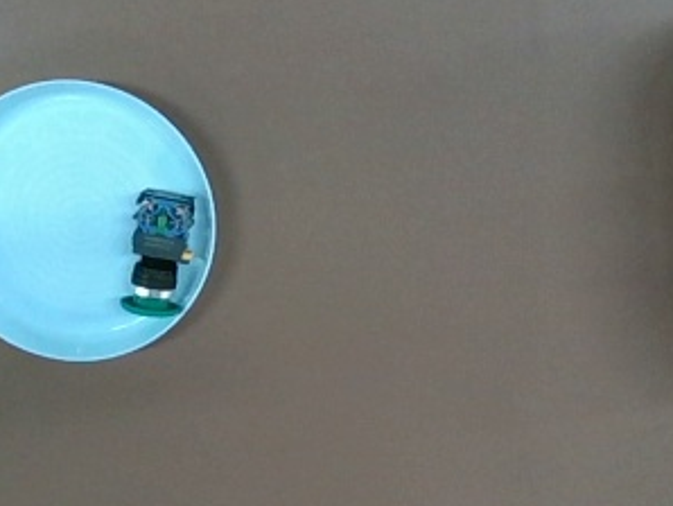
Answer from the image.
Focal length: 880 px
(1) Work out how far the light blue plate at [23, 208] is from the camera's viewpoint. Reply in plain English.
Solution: Roughly 56.7 centimeters.
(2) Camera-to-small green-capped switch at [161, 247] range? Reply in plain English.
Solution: Approximately 54.5 centimeters.
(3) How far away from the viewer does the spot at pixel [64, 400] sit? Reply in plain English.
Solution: I'd say 59.9 centimeters.
